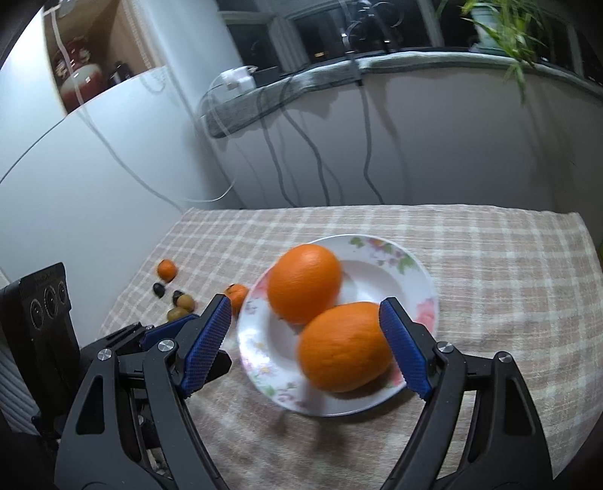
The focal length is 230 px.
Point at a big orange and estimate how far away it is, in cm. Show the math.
Pixel: (304, 283)
Edges: (270, 304), (338, 260)
Size in the image = √((338 − 270)² + (304 − 260)²) = 81 px
Actual size ≈ 7.1 cm
Depth = focal length × actual size ÷ size in the image = 230 × 7.1 ÷ 81 = 20.2 cm
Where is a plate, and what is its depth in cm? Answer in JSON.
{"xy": [380, 269], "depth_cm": 21.7}
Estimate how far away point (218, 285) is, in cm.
30.8
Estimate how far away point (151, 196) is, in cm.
46.6
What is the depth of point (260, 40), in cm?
78.7
